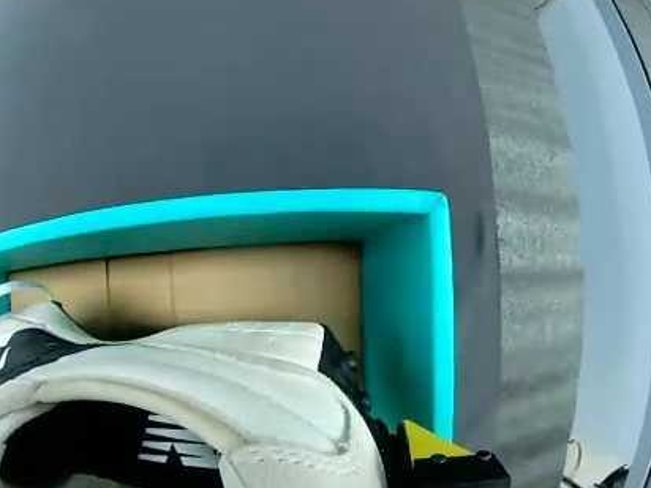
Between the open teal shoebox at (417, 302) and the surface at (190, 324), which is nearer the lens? It's the open teal shoebox at (417, 302).
